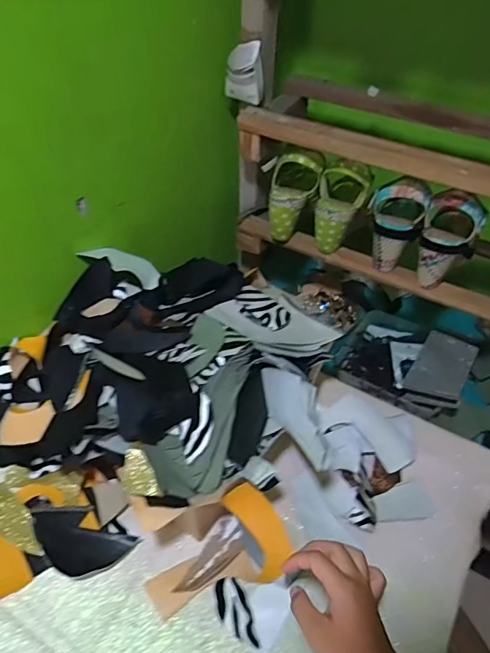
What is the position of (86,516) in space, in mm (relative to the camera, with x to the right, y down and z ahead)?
(-201, 241, 603)

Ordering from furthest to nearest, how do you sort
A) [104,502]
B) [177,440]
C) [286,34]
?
1. [286,34]
2. [104,502]
3. [177,440]

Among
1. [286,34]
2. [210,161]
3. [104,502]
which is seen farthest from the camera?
[286,34]

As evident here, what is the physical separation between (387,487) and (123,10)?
0.690 meters

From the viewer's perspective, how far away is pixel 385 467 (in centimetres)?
67.9

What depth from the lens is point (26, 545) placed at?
23.45 inches

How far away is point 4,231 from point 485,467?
712 mm

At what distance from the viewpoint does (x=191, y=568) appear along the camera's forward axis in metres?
0.578

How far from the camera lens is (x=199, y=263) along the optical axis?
27.45 inches

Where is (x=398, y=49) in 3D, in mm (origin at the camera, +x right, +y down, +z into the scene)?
(278, -505, 915)

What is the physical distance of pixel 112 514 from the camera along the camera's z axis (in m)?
0.618

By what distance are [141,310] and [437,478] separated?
1.491ft

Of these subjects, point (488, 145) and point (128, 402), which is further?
point (488, 145)

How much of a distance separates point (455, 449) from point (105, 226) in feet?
1.948

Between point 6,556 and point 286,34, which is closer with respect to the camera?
point 6,556

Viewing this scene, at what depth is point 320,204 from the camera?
0.789 metres

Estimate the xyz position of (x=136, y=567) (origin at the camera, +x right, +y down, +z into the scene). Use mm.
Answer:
(-136, 301, 597)

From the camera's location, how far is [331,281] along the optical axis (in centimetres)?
112.8

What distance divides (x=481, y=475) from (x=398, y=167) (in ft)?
1.454

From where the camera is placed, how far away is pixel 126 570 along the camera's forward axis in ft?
1.946

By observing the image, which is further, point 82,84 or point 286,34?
point 286,34

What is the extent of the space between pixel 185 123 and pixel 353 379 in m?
0.526

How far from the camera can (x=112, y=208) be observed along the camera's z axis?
708 millimetres
